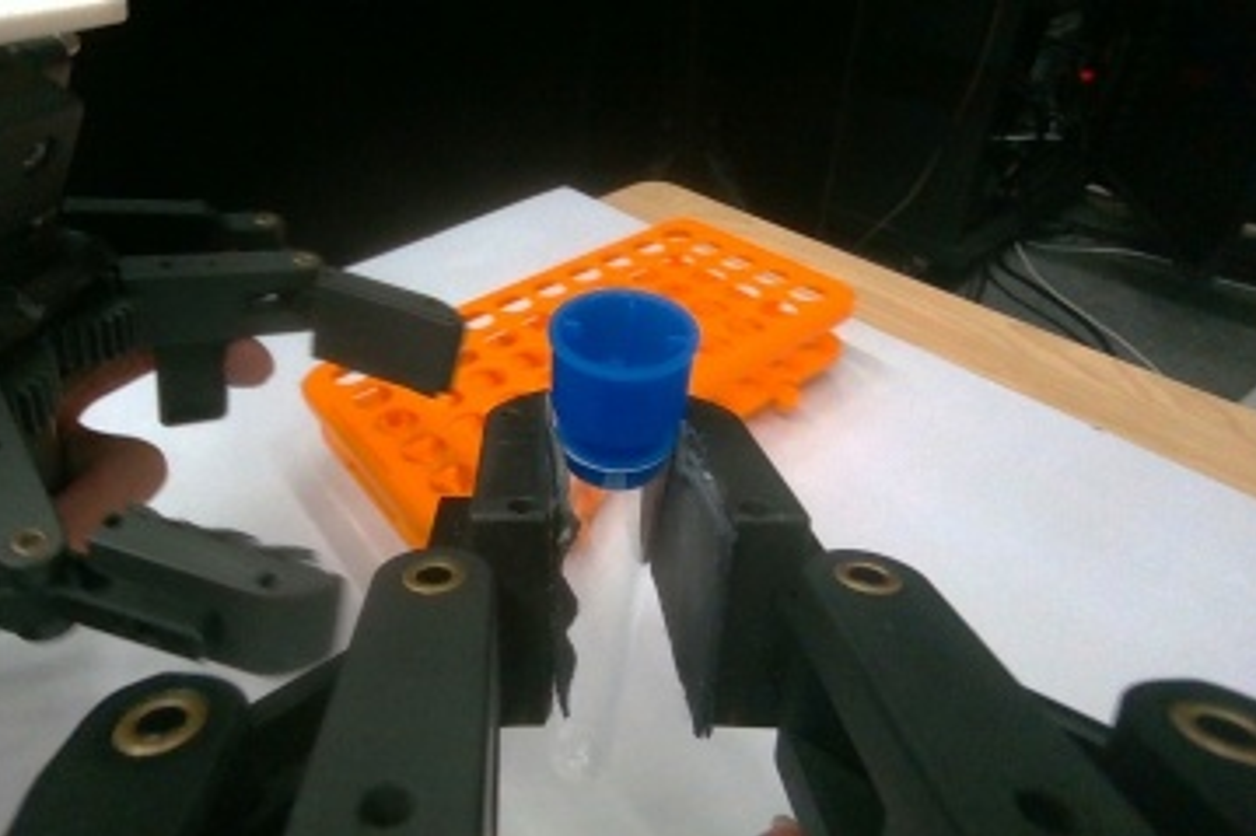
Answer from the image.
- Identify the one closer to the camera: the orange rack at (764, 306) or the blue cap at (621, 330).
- the blue cap
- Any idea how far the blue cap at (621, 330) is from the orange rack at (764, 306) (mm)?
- 307 millimeters
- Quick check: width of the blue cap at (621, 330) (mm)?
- 14 millimeters
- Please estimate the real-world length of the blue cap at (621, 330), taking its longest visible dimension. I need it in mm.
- 21 millimeters
